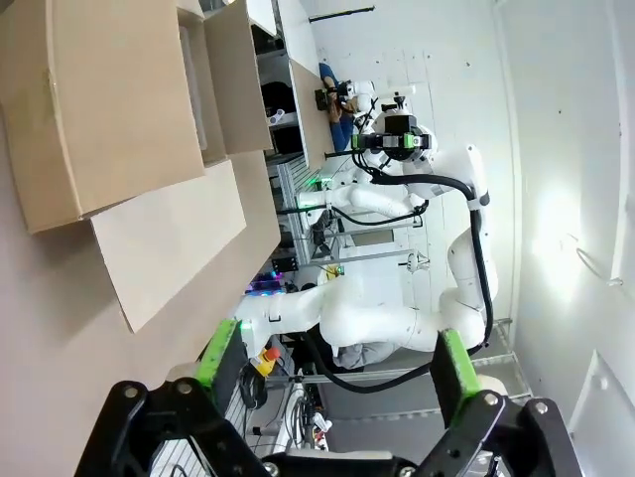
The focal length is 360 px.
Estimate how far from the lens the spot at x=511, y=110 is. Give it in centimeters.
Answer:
290.3
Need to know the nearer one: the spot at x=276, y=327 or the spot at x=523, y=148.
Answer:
spot at x=276, y=327
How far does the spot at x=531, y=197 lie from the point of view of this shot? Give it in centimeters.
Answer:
292.5
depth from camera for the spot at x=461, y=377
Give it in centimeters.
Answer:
10.4
